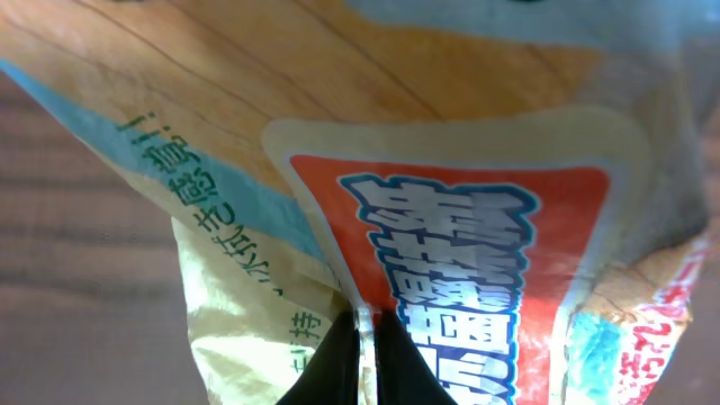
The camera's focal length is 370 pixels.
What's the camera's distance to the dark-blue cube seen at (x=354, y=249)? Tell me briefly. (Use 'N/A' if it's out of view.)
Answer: N/A
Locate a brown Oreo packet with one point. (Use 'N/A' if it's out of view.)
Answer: N/A
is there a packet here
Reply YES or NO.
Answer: YES
